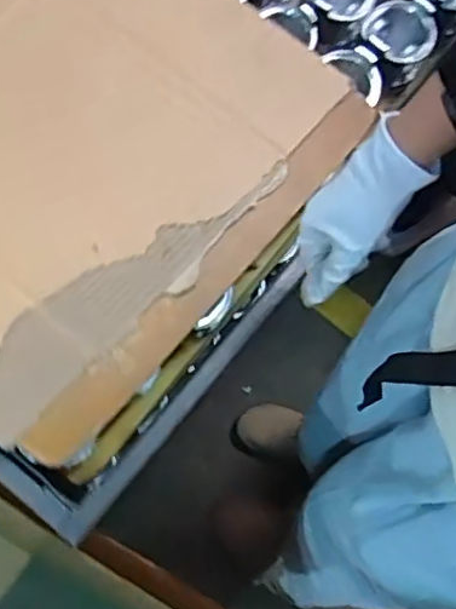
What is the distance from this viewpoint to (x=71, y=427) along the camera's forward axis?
0.62 metres

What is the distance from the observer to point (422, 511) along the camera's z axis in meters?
0.52

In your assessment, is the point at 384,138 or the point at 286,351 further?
the point at 286,351

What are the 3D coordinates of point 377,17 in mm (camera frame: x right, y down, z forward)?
(171, -334, 866)

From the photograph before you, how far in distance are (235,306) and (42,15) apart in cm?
40.2

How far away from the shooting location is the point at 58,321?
0.64m

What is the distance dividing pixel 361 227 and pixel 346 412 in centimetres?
35.7

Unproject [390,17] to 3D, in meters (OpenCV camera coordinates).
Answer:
(0.184, -0.332, 0.864)

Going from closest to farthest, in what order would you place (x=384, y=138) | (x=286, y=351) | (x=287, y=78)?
(x=384, y=138)
(x=287, y=78)
(x=286, y=351)

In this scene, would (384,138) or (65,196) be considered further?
(65,196)

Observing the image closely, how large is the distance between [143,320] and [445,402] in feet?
0.97

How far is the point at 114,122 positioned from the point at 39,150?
0.321 feet

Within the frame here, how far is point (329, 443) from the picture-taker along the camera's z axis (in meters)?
0.94

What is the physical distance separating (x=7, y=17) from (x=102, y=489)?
1.751 ft

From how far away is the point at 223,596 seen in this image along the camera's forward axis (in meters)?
1.24

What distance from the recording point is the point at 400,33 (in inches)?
33.98

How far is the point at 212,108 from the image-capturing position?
2.768 feet

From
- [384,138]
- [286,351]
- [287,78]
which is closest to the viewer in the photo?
[384,138]

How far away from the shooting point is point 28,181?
2.766 ft

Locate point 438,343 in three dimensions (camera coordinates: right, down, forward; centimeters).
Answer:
(14.1, 2.8, 49.1)

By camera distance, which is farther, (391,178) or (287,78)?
(287,78)

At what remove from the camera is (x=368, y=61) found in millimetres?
816

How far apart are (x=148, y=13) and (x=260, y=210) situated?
0.29 m
